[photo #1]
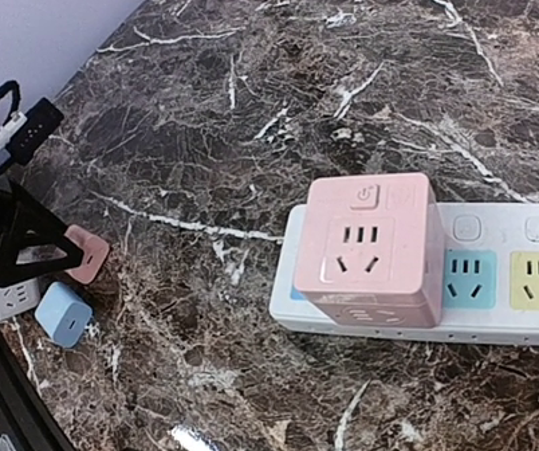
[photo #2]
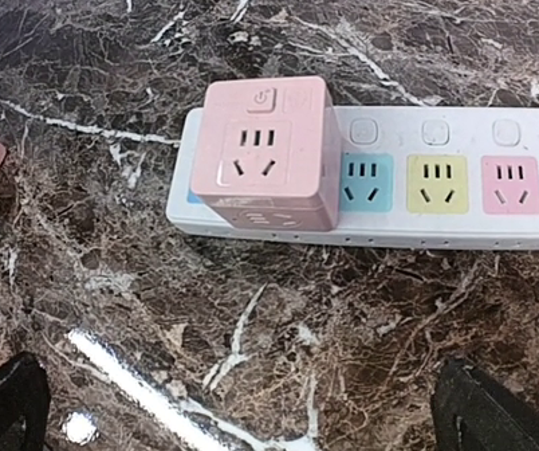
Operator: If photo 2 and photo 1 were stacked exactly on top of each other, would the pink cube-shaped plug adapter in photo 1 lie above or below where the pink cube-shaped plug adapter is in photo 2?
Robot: Below.
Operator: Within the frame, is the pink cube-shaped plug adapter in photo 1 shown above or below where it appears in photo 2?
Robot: Below.
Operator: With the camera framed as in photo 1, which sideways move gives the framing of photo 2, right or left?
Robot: Right.
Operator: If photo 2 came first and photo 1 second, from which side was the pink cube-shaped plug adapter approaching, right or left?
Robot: Left.
